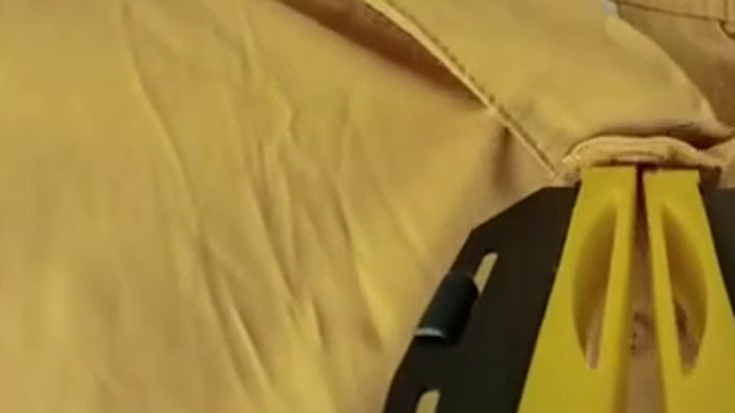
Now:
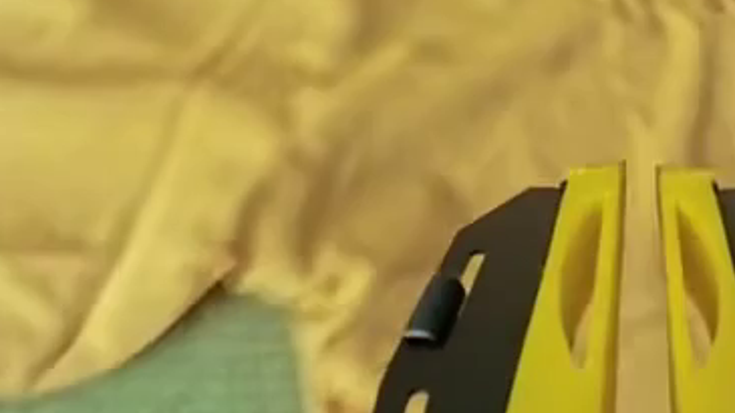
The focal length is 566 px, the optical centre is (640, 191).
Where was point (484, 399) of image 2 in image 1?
on the gripper
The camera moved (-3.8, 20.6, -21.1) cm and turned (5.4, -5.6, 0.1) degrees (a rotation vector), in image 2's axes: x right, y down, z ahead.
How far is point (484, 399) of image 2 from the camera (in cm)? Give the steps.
In image 1: it moves with the camera, so can't triangulate
Depth by eye ≈ 7.4 cm
